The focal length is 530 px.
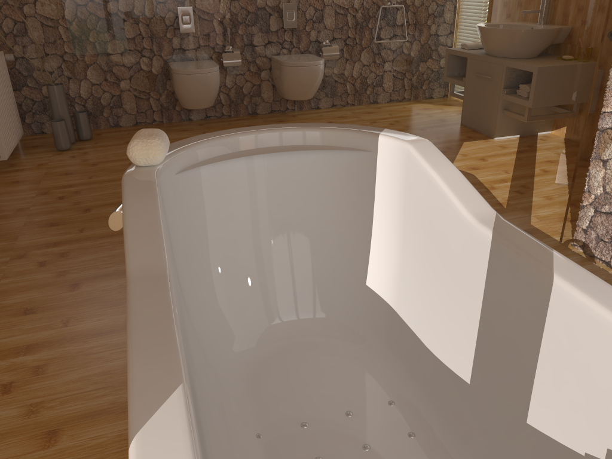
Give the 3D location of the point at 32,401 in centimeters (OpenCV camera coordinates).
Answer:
(-82, 51, 158)

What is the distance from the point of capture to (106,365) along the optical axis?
5.66ft

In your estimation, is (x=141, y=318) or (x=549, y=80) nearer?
(x=141, y=318)

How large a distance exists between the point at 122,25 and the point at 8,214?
204cm

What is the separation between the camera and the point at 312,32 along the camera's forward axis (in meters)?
4.68

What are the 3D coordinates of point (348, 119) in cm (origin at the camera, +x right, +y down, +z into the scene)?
(37, -96, 462)

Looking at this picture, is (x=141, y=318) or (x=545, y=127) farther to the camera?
(x=545, y=127)

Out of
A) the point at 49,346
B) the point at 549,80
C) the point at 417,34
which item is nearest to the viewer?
the point at 49,346

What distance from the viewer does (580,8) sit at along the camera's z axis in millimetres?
3662

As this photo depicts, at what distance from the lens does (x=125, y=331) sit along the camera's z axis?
1.89 meters

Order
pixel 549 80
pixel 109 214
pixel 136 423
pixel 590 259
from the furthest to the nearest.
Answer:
pixel 549 80 → pixel 109 214 → pixel 590 259 → pixel 136 423

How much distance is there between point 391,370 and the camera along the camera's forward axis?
1.58m

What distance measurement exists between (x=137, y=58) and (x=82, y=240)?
91.2 inches

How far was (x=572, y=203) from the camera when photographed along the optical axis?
91.5 inches

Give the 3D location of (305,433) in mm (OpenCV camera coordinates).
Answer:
(-2, 535, 1393)

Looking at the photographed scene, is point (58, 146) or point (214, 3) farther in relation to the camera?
point (214, 3)

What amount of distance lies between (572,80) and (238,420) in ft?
10.8

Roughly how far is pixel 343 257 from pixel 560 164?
1.87 metres

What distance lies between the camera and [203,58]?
450 cm

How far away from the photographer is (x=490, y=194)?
9.81 feet

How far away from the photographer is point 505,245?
3.80ft

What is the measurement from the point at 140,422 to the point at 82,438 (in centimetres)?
90

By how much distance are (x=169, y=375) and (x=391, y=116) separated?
165 inches
